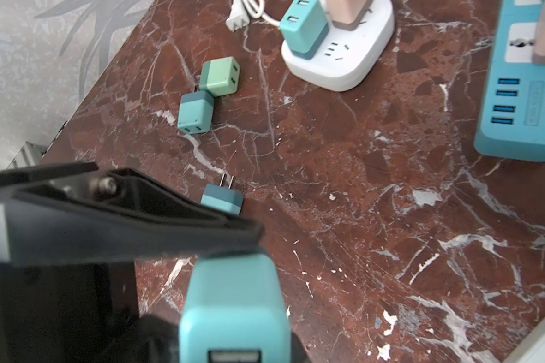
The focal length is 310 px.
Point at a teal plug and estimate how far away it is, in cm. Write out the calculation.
Pixel: (304, 21)
Edges: (286, 12), (324, 37)
Span in the image = sqrt((324 - 286)^2 + (37 - 12)^2) = 45 px
Physical span: about 4.8 cm
Depth = focal length * physical span / span in the image = 310 * 4.8 / 45 = 33.1 cm
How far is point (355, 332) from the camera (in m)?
0.265
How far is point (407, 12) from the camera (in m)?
0.332
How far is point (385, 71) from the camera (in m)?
0.324
